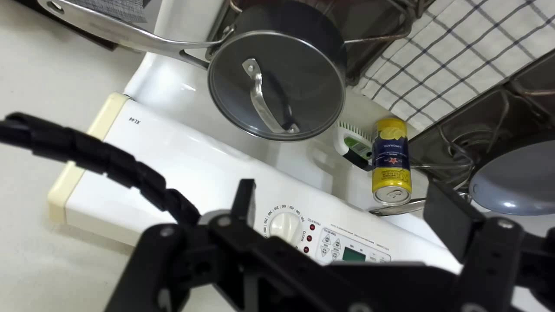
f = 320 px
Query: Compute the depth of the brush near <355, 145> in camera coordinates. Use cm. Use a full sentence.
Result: Relative to the camera, the brush near <355, 145> sits at a depth of 56.0cm.
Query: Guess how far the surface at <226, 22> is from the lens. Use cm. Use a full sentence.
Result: The z-distance from the camera to the surface at <226, 22> is 43.7cm.
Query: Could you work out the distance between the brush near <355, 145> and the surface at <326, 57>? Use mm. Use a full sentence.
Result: As the crow flies, the brush near <355, 145> to the surface at <326, 57> is 258mm.
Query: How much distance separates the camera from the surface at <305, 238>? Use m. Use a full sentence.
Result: The range from the camera to the surface at <305, 238> is 0.485m.
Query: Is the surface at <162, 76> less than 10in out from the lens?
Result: no
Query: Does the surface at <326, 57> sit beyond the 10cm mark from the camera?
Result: yes
